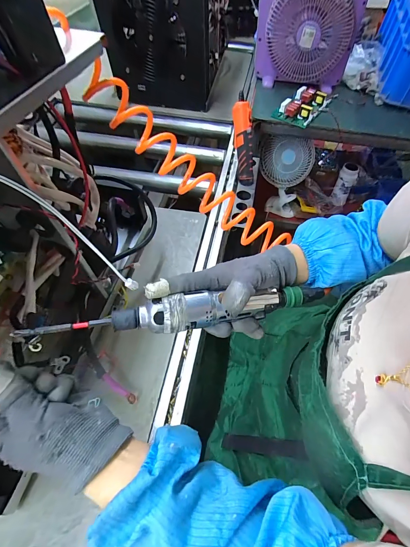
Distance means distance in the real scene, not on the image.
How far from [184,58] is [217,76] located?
0.842 ft

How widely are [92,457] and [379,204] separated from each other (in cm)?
44.3

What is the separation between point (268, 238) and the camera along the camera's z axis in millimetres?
448

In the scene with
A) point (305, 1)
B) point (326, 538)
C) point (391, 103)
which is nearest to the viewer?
point (326, 538)

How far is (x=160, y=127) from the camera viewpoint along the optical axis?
0.902 m

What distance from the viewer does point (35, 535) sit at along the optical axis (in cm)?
35.5

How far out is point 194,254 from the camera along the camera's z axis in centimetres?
58.6

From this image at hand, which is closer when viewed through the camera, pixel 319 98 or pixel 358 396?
pixel 358 396

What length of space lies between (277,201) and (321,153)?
408mm

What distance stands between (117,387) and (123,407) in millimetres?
33

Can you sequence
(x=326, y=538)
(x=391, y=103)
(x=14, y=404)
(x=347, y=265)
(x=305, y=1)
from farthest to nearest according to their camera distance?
1. (x=391, y=103)
2. (x=305, y=1)
3. (x=347, y=265)
4. (x=14, y=404)
5. (x=326, y=538)

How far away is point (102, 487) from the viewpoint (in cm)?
24.0

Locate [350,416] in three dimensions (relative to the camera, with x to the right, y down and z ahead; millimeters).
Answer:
(131, 127, 219)

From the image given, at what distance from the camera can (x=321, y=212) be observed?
107.2cm

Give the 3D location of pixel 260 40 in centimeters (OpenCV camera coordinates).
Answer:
(18.7, -72.7, 85.3)

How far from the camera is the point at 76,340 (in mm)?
447

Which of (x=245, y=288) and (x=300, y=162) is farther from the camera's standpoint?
(x=300, y=162)

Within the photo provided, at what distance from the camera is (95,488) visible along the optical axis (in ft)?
0.790

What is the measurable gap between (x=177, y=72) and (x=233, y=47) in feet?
1.767

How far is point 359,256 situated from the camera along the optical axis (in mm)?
318

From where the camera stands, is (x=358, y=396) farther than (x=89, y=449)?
No

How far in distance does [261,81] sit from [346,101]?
313 mm

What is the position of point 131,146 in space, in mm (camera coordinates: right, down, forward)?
(-199, -365, 837)
